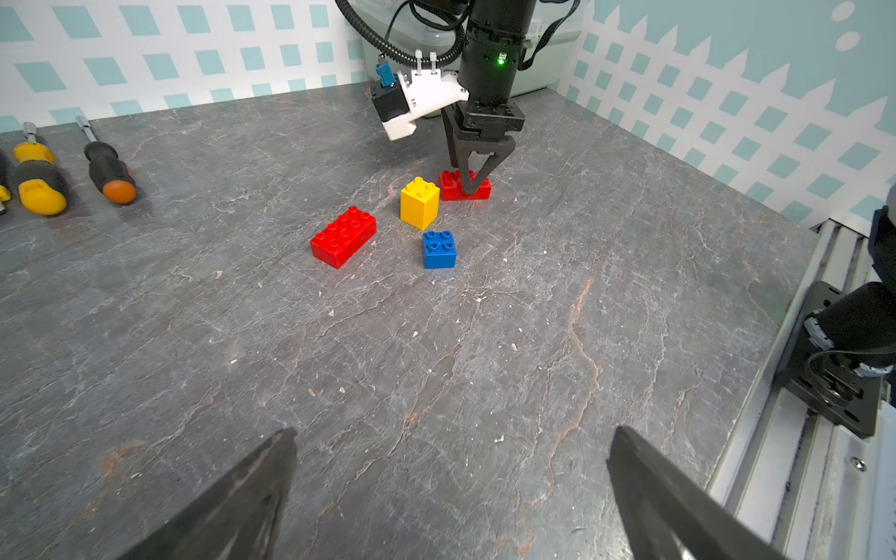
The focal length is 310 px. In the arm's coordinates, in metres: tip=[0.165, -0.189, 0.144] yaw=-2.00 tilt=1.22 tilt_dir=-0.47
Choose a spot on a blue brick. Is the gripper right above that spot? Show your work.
Blue brick: pixel (440, 251)
Going straight down, the gripper lands at: (426, 519)
Error right in the picture ≈ 0.003 m
Error up in the picture ≈ 0.202 m
Picture right, in the arm's axes = (cos(yaw), sin(yaw)) = (cos(-2.00), sin(-2.00)) = (-0.416, -0.909)
Picture up, in the arm's axes = (-sin(yaw), cos(yaw)) = (0.909, -0.416)
Move = error right × picture right + error up × picture up = 0.003 × (-0.416, -0.909) + 0.202 × (0.909, -0.416) = (0.182, -0.087) m
Target = tip + move = (0.165, -0.189) + (0.182, -0.087) = (0.347, -0.276) m
Length of the move = √(0.182² + (-0.087)²) = 0.202 m
Lined up (within 0.02 m)? 0.202 ≥ 0.02, so no
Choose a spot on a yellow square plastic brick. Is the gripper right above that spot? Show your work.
Yellow square plastic brick: pixel (421, 193)
Going straight down, the gripper lands at: (426, 519)
Error right in the picture ≈ -0.020 m
Error up in the picture ≈ 0.257 m
Picture right, in the arm's axes = (cos(yaw), sin(yaw)) = (cos(-2.00), sin(-2.00)) = (-0.416, -0.909)
Picture up, in the arm's axes = (-sin(yaw), cos(yaw)) = (0.909, -0.416)
Move = error right × picture right + error up × picture up = -0.020 × (-0.416, -0.909) + 0.257 × (0.909, -0.416) = (0.242, -0.089) m
Target = tip + move = (0.165, -0.189) + (0.242, -0.089) = (0.407, -0.278) m
Length of the move = √(0.242² + (-0.089)²) = 0.258 m
Lined up (within 0.02 m)? 0.258 ≥ 0.02, so no
